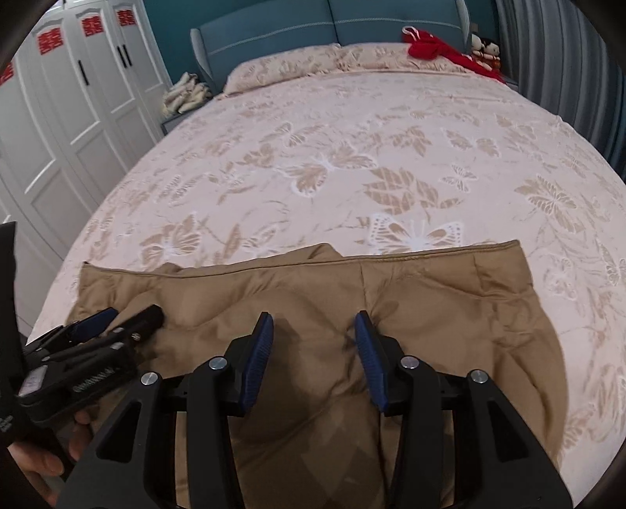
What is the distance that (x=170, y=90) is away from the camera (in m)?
1.302

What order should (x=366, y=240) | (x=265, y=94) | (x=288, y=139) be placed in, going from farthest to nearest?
(x=265, y=94)
(x=288, y=139)
(x=366, y=240)

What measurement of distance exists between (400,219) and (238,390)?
0.247 m

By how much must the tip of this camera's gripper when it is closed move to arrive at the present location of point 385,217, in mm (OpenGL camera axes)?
(83, 78, -138)

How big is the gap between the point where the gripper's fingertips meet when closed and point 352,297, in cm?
2.4

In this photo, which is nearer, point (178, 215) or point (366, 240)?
point (366, 240)

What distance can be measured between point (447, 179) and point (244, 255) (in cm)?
29.1

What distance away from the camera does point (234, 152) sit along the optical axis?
19.26 inches

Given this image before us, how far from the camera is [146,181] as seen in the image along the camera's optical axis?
21.01 inches

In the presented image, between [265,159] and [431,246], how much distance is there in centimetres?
33.9

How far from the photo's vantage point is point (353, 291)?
13.4 cm

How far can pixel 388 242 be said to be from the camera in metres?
0.244

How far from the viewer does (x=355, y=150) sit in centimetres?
38.0

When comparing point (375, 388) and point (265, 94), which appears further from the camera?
point (265, 94)

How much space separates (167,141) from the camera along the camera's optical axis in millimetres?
780

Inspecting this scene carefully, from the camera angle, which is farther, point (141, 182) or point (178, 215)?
point (141, 182)

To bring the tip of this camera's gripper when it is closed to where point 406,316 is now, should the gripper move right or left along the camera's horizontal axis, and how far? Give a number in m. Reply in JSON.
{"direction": "right", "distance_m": 0.048}

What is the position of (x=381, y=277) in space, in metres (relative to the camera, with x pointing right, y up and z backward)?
(0.041, -0.014, -0.140)

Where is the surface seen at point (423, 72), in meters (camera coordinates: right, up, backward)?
(0.553, 0.906, -0.854)

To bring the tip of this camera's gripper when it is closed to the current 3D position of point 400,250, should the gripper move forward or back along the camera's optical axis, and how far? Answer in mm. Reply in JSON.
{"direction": "forward", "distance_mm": 104}

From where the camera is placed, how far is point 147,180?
537 mm

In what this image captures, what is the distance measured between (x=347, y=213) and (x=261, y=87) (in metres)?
1.177

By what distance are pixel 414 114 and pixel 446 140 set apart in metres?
0.153

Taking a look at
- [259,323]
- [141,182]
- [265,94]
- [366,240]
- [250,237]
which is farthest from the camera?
[265,94]

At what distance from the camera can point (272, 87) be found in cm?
99.2

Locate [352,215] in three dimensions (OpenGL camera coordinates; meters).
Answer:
(0.046, 0.044, -0.280)

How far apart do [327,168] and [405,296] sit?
28.2 centimetres
